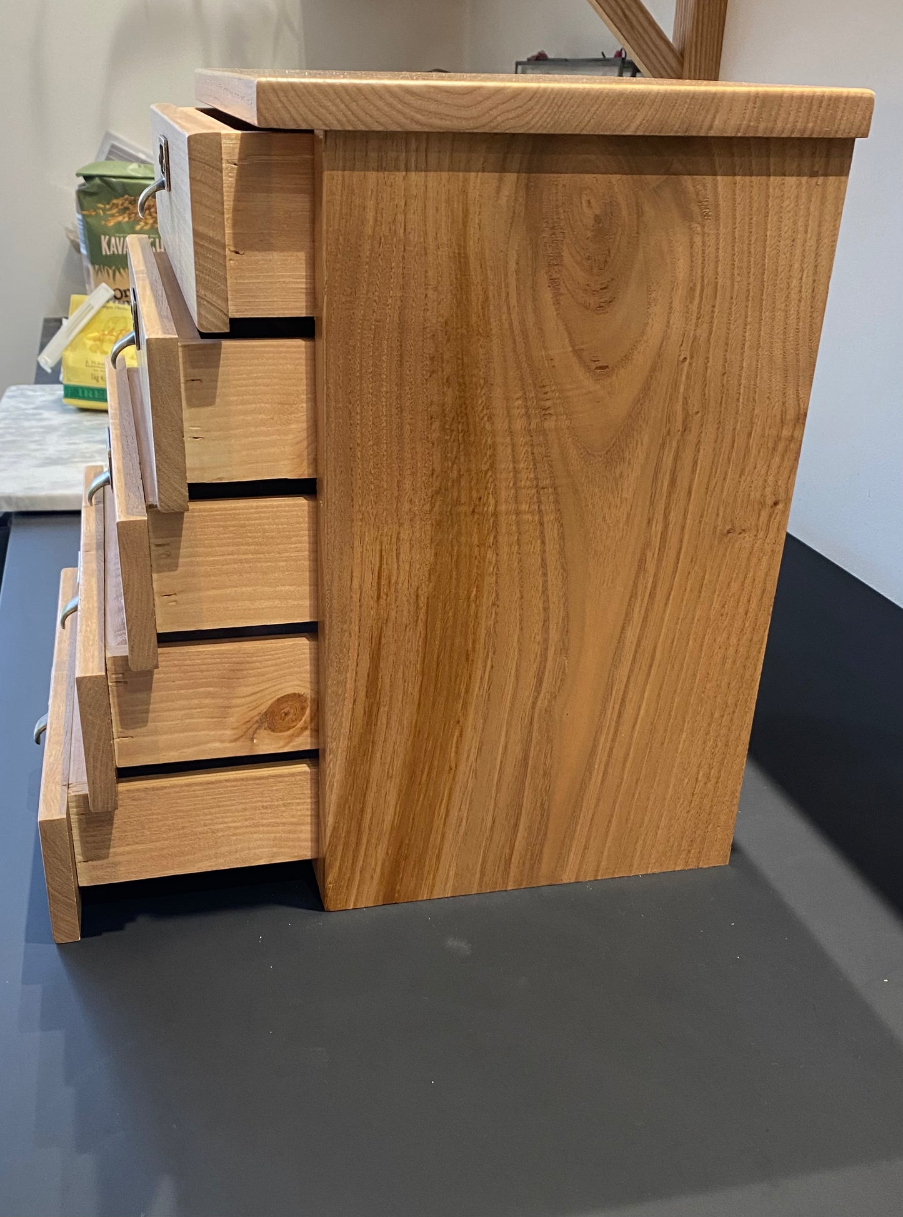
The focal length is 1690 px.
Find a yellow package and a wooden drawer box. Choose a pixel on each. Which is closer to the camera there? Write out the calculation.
Yellow package: pixel (94, 354), depth ≈ 184.6 cm
Wooden drawer box: pixel (159, 807), depth ≈ 99.1 cm
Depths: 99.1 < 184.6
Closer to the camera: wooden drawer box
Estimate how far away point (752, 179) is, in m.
0.907
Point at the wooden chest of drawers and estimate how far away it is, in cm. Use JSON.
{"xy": [449, 480], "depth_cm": 93.3}
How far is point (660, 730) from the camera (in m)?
1.029
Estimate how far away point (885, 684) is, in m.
1.283
